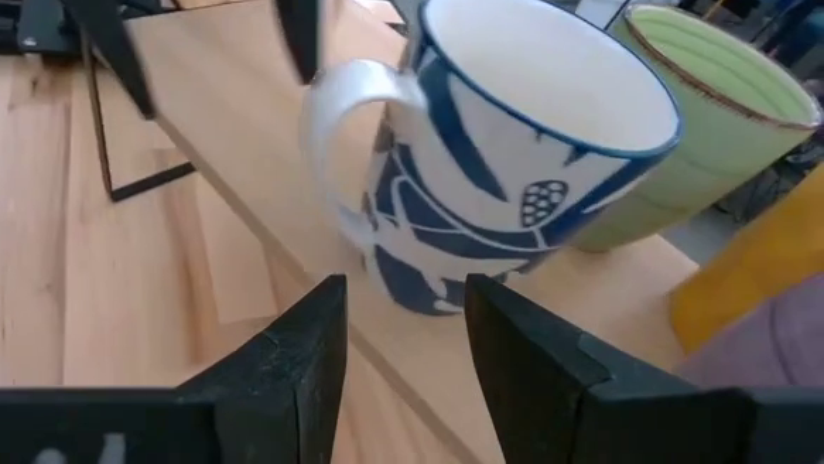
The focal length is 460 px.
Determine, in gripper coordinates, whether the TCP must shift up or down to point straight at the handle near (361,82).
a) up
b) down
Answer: a) up
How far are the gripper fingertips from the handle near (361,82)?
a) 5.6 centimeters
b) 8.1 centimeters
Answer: a) 5.6 centimeters
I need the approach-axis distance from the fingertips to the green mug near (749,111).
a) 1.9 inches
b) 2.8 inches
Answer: b) 2.8 inches
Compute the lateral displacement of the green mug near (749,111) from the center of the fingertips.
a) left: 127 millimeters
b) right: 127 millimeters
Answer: b) right: 127 millimeters
